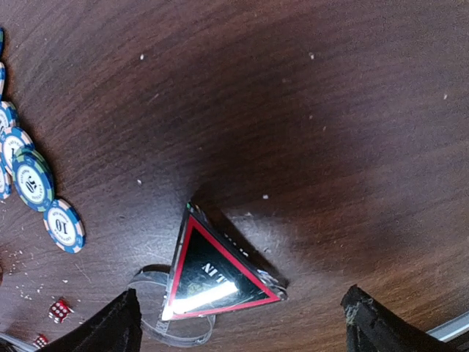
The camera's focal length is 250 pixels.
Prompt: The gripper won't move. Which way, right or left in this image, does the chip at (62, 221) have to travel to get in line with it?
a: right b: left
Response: a

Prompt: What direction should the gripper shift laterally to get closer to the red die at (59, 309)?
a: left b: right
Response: a

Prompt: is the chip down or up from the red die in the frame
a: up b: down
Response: a

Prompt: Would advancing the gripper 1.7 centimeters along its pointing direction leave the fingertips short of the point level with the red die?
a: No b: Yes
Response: b

